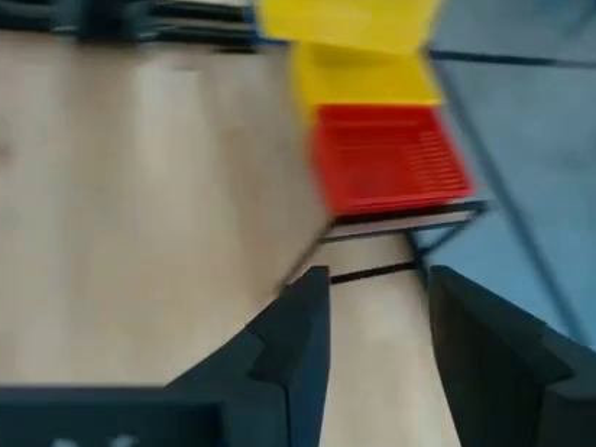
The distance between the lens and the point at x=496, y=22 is 271 cm.
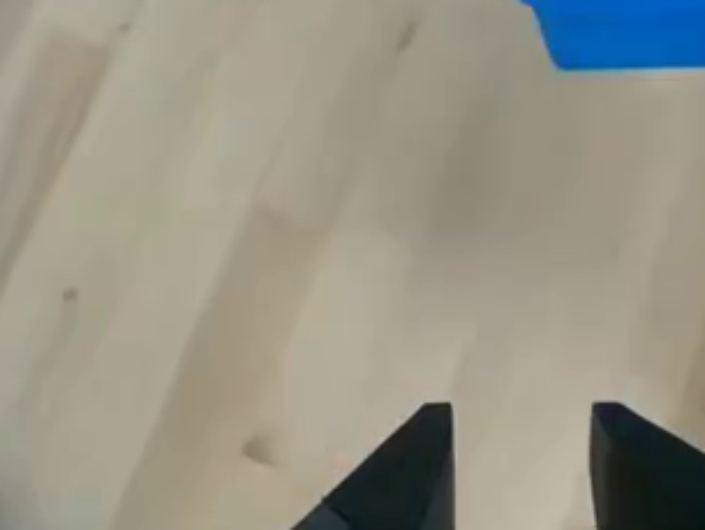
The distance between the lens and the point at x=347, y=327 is 42 cm.
